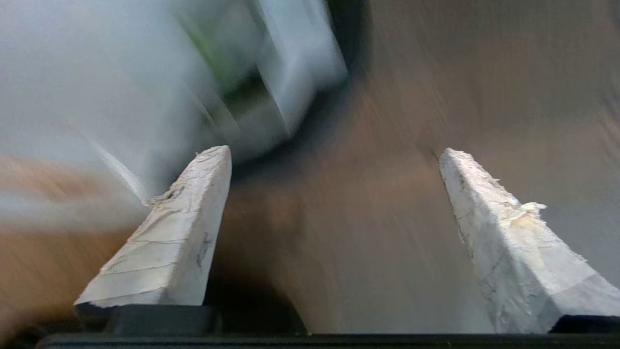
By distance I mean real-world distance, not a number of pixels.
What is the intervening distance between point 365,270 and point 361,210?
0.432 ft

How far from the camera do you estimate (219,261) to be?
60.5cm

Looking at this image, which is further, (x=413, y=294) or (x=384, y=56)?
(x=413, y=294)

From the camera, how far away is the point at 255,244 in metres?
0.598

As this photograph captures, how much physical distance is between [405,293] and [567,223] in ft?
1.169

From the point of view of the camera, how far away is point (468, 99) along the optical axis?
0.542 metres

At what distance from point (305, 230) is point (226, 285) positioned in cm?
20.1

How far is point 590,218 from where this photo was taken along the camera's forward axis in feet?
2.060

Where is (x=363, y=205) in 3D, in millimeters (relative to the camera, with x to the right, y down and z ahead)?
(100, 59, 590)

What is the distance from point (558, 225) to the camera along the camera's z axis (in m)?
0.628

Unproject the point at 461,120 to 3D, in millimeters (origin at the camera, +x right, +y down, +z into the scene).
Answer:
(267, -94, 552)

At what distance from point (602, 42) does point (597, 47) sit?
0.037 ft

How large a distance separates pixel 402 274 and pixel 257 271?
0.291 metres

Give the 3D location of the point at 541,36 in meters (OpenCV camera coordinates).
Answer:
(0.385, -0.229, 0.518)

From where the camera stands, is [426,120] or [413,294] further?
[413,294]

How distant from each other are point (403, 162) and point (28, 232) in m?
0.694

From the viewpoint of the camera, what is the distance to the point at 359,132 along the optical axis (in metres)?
0.546

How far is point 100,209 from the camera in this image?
566mm

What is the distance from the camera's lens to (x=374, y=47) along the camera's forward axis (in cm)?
50.7

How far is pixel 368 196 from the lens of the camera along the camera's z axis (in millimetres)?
585

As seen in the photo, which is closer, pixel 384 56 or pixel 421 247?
pixel 384 56
